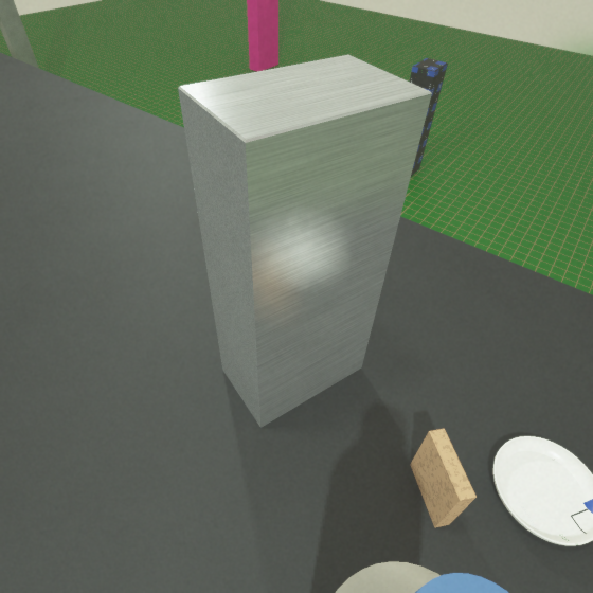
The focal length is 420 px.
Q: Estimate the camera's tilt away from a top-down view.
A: 44 deg
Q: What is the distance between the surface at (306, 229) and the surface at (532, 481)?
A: 9.1 inches
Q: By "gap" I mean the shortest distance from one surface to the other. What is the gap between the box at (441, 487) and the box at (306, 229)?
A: 3.1 inches
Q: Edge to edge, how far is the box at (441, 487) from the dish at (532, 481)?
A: 1.4 inches
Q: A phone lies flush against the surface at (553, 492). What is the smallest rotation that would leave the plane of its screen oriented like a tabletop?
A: 0 deg
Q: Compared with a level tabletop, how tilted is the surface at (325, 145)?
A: 90 deg
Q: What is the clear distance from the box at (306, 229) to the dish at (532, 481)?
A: 4.4 inches
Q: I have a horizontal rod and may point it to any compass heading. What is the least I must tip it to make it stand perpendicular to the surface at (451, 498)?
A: 0 deg
